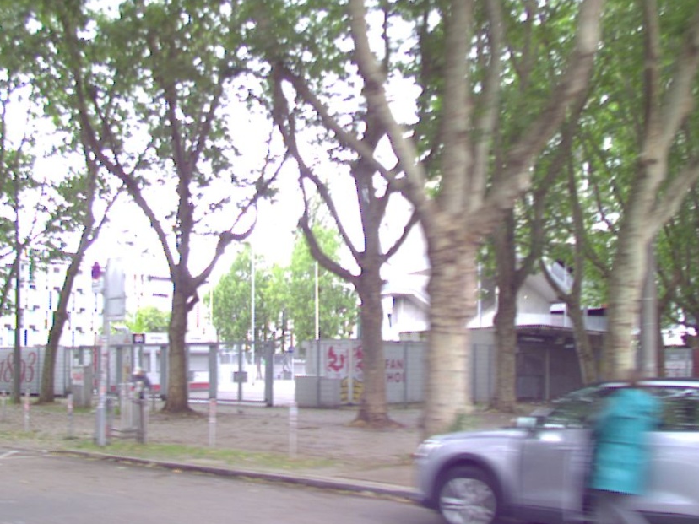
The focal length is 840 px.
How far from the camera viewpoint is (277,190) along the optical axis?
3595cm

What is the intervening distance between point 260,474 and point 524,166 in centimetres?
583

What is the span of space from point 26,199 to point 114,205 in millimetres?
8123

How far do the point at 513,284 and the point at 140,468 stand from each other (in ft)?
200

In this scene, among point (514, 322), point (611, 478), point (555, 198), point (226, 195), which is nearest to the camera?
point (611, 478)

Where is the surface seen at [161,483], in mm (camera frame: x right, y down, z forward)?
(-2802, 3175, 12130)

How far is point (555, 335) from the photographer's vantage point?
3754 centimetres

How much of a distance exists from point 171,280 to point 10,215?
18655 millimetres

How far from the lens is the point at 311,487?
11702 mm

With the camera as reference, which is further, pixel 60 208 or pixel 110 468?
pixel 60 208

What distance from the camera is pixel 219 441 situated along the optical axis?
1925 centimetres

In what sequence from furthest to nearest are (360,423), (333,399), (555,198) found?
1. (555,198)
2. (333,399)
3. (360,423)

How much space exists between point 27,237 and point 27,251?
5.47 feet

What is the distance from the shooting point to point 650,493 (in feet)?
21.6

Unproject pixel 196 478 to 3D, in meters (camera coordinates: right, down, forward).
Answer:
(-2.43, 3.30, 12.97)

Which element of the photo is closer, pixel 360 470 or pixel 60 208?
pixel 360 470

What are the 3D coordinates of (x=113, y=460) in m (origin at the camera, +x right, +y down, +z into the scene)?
(-4.25, 3.44, 14.66)

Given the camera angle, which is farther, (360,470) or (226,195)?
(226,195)

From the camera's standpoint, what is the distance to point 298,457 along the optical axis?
51.3 ft

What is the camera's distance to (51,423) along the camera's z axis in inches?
989

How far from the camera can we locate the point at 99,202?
122 feet

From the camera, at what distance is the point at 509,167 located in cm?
1212

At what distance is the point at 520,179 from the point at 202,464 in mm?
6887
